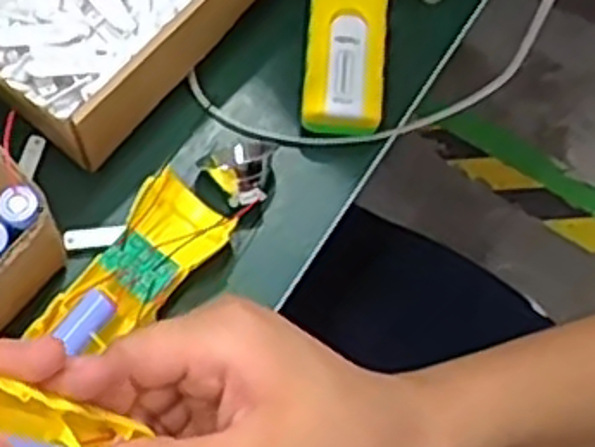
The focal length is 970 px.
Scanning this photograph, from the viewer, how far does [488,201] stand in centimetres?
139.2

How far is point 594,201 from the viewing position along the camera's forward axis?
1.415m

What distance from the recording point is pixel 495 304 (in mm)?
706

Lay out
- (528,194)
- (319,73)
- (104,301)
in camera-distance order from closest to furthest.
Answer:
(104,301), (319,73), (528,194)

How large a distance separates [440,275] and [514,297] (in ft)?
0.221

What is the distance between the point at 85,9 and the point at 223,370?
0.914 feet

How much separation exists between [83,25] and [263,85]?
107 mm

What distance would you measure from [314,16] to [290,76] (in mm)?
36

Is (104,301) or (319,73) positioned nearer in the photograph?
(104,301)

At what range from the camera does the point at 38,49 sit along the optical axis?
0.519 m

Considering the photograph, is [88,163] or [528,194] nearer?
[88,163]

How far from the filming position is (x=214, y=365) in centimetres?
33.3

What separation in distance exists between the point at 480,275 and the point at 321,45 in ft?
0.857

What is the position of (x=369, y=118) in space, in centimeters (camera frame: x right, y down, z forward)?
(3.7, -5.6, 52.2)

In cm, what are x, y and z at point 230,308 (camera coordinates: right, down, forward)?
(-2.4, 2.9, 34.0)

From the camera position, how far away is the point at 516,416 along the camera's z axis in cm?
38.8

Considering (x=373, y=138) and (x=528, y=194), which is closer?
(x=373, y=138)

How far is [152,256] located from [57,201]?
0.226 feet

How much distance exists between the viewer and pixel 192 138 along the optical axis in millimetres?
537

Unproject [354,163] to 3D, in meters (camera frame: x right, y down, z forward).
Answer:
(0.030, -0.034, 0.548)

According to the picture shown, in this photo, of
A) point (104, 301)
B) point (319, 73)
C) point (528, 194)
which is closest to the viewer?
point (104, 301)

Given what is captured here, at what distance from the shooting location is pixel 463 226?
137.6 cm

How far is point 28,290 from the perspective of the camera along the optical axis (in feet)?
1.534
